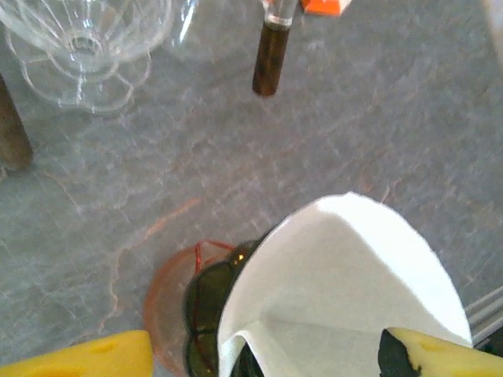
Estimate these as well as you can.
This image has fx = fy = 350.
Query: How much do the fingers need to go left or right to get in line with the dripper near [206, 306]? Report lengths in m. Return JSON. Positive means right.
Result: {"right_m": -0.031}
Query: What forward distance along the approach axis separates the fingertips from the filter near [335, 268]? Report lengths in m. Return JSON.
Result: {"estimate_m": 0.072}
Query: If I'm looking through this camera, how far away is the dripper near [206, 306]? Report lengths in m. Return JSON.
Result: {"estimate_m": 0.190}
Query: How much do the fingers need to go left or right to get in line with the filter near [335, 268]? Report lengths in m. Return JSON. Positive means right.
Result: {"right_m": 0.034}
